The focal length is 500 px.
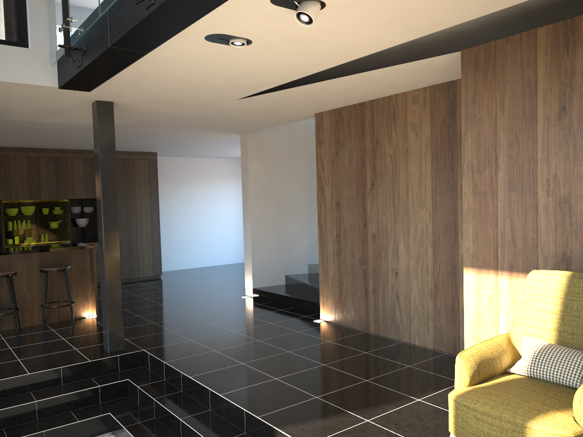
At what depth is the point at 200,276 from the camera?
35.8 ft

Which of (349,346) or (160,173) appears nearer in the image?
(349,346)

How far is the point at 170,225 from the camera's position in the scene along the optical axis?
11.9 metres

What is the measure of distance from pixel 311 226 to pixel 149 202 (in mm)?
3955

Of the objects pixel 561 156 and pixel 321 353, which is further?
pixel 321 353

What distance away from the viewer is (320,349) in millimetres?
5353

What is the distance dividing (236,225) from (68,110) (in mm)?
7454

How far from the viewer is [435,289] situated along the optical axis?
5153 mm

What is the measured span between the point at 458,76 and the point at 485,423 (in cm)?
327

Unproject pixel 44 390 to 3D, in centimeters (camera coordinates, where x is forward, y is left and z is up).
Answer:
(487, 238, -160)

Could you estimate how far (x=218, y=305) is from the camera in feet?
25.6

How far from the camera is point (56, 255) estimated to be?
695cm

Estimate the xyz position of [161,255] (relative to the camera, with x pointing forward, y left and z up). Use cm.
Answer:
(1183, 304, -71)

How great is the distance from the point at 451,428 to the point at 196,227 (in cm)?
1012

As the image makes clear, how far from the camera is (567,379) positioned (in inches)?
110

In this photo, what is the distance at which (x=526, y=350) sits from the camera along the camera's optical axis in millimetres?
3058

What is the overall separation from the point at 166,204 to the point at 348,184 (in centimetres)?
682

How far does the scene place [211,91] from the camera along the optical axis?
16.5 ft

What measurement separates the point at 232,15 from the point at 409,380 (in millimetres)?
3231

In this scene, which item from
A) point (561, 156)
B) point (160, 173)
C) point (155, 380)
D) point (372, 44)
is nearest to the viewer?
point (561, 156)

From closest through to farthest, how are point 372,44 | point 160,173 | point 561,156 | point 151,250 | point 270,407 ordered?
point 561,156, point 372,44, point 270,407, point 151,250, point 160,173

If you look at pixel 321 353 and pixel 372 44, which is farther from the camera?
pixel 321 353

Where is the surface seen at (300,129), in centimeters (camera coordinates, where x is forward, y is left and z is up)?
(857, -16, 163)
